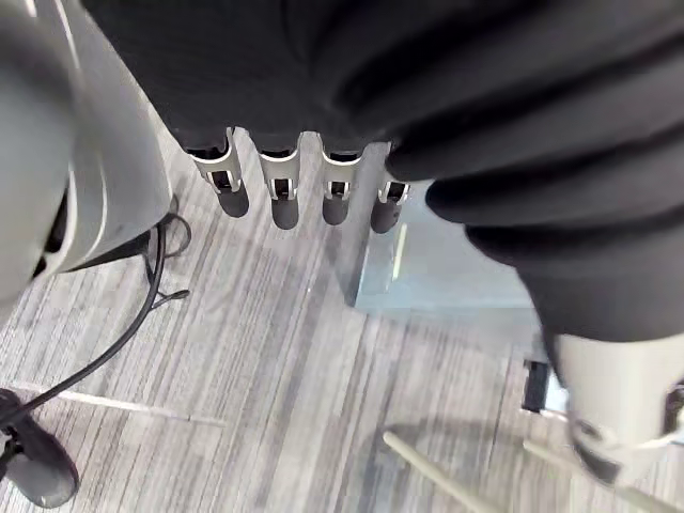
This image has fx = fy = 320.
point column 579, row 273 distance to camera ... 8.0 centimetres.
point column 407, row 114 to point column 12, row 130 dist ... 13.6 centimetres.
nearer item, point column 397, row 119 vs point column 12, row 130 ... Point column 397, row 119.
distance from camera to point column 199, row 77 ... 6.9 centimetres.
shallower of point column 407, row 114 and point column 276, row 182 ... Point column 407, row 114.
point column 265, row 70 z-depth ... 6.5 centimetres.
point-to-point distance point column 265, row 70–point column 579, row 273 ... 8.6 centimetres.
